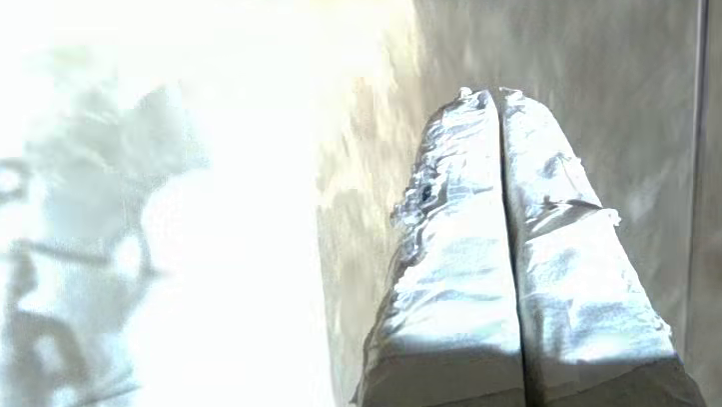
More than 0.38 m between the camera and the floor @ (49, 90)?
yes
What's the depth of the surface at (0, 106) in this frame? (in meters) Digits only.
0.509
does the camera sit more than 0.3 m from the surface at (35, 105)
yes
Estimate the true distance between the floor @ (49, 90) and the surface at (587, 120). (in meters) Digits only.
0.411
